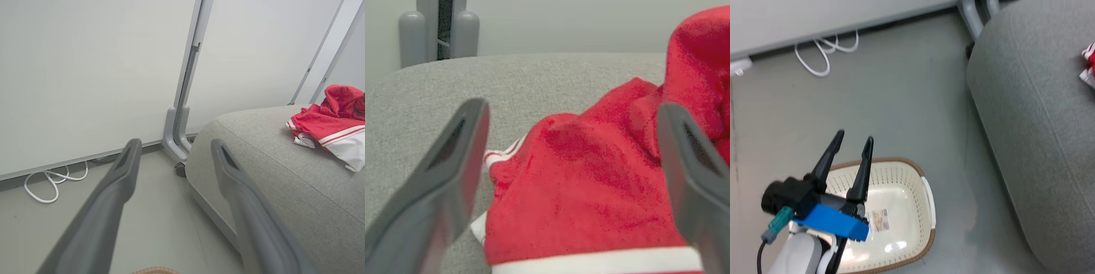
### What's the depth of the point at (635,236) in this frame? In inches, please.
7.6 inches

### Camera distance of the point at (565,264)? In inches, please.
7.5 inches

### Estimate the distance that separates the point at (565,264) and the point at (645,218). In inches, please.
1.6 inches

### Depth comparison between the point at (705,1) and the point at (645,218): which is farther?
the point at (705,1)

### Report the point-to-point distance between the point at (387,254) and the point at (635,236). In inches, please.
5.5 inches

